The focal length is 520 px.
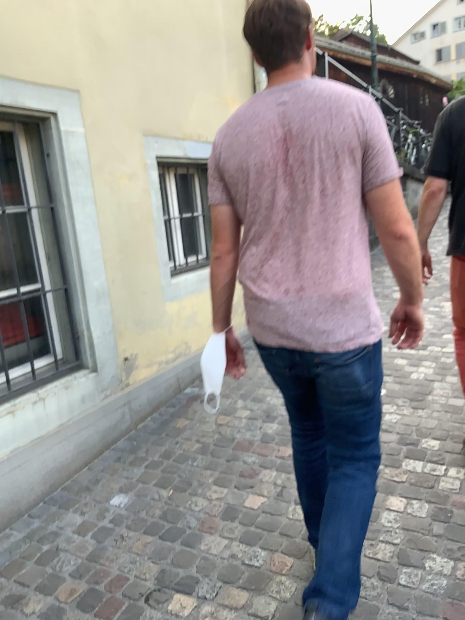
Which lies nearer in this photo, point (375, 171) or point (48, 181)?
point (375, 171)

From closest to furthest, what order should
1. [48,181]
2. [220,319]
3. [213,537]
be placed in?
[220,319] < [213,537] < [48,181]

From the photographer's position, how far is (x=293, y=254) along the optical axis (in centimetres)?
135

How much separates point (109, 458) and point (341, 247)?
194cm

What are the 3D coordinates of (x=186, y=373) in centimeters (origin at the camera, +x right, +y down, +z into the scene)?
(-31, 43, 349)

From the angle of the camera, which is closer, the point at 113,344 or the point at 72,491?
the point at 72,491

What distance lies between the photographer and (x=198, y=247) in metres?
3.98

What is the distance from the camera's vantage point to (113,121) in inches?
115

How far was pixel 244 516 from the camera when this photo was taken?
86.3 inches

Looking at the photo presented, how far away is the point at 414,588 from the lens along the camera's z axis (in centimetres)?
175

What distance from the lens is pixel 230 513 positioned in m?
2.22

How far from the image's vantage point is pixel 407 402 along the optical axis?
297 cm

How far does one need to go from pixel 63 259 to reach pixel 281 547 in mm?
1769

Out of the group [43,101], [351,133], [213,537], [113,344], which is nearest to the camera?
[351,133]

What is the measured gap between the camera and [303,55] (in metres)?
1.42

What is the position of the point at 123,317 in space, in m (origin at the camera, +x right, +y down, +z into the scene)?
(-0.64, 0.05, 3.06)

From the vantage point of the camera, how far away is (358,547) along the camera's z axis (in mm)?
1386

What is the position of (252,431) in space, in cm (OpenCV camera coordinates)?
(10, 67, 285)

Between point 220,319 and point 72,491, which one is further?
point 72,491

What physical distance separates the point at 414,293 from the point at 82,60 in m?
2.16

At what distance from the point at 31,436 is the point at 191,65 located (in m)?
2.60

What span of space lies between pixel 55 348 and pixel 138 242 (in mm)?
777

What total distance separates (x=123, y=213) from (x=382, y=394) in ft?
6.07
